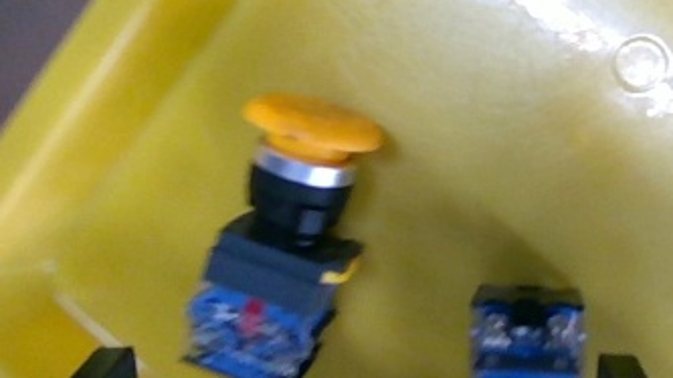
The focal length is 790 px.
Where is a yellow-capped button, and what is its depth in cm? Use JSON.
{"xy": [310, 130], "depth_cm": 20.9}
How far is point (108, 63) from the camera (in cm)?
22.2
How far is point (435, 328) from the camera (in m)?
0.234
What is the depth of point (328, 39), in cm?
23.5
